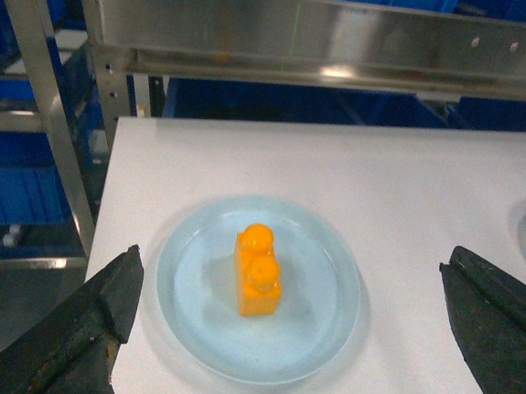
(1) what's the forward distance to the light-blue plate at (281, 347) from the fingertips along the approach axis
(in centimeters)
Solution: Something like 11.7cm.
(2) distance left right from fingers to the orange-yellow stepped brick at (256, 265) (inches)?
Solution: It comes to 0.4in to the left.
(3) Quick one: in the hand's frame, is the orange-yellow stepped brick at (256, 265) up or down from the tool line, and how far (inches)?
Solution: It's 5.1in down.
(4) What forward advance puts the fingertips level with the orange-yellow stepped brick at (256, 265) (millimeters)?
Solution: 140mm forward.
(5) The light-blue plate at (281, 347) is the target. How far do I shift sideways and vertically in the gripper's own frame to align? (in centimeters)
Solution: Move 1.0cm to the right and 19.8cm down.
